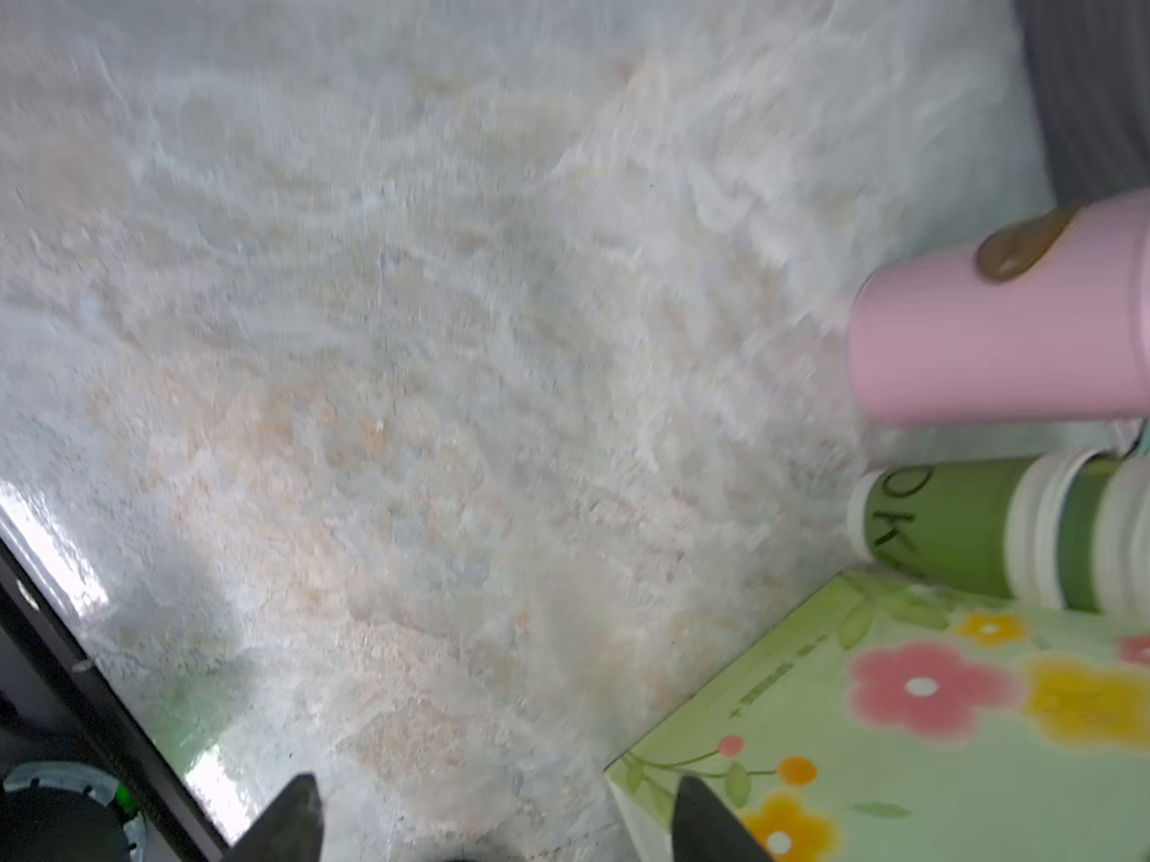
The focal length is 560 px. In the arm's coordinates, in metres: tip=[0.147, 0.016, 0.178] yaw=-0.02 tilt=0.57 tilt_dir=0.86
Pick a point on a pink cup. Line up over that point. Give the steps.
Pink cup: at (1087, 337)
Spot straight below the gripper: (353, 580)
Gap right in the image ≈ 0.322 m
Gap up in the image ≈ 0.103 m
Image right, in the arm's axes = (cos(yaw), sin(yaw)) = (cos(-0.02), sin(-0.02)) = (1.000, -0.020)
Image up, in the arm's axes = (-sin(yaw), cos(yaw)) = (0.020, 1.000)
Move = gap right · image right + gap up · image up = 0.322 · (1.000, -0.020) + 0.103 · (0.020, 1.000) = (0.324, 0.097) m
Goal = tip + move = (0.147, 0.016) + (0.324, 0.097) = (0.471, 0.113) m
Distance to move = √(0.324² + 0.097²) = 0.338 m
Already lined up (within 0.02 m)? 0.338 ≥ 0.02, so no
